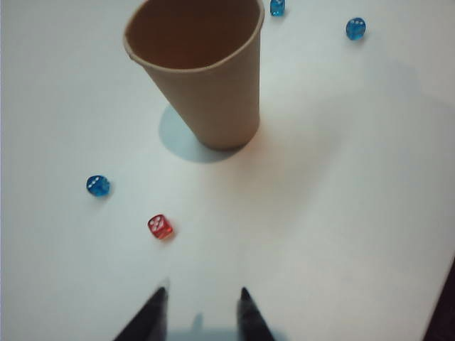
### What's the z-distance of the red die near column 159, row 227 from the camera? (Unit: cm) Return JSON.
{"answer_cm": 21.0}

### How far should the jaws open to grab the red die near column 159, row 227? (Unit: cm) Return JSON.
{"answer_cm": 1.3}

